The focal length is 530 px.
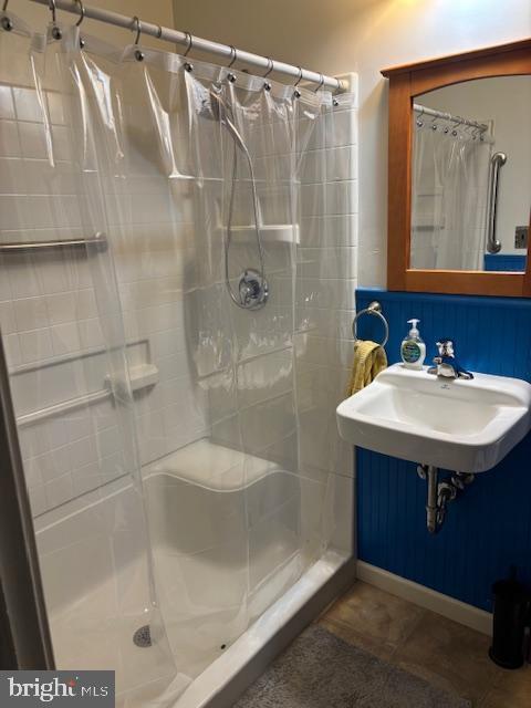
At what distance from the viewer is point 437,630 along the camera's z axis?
6.38ft

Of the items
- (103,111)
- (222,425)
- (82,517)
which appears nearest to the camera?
(103,111)

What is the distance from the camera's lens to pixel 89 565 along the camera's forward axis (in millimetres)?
1467

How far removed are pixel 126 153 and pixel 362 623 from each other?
179 centimetres

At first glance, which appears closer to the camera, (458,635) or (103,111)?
(103,111)

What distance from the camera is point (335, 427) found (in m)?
2.06

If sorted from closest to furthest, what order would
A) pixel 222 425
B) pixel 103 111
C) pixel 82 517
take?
pixel 103 111, pixel 82 517, pixel 222 425

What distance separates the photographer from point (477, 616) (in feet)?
6.29

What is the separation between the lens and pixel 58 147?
1.20m

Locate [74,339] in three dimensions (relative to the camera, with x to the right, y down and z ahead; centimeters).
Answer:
(-51, -4, 142)

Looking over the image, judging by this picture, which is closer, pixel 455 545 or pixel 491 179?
pixel 491 179

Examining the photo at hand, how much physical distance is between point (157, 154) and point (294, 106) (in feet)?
1.82

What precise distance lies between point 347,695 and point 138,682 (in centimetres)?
67

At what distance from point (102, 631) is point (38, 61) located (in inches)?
56.1

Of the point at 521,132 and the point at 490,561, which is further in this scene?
the point at 490,561

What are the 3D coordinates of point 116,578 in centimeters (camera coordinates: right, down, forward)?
(-40, 60, 143)

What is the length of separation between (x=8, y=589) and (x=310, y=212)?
158cm

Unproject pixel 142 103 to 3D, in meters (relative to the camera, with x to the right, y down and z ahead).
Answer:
(-0.31, -0.62, 1.31)

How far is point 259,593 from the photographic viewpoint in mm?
1883

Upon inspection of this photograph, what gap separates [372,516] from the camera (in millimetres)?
2133

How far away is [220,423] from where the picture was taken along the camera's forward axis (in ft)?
5.74

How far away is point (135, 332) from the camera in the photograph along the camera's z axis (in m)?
1.54

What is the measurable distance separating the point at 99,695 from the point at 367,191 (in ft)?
5.41
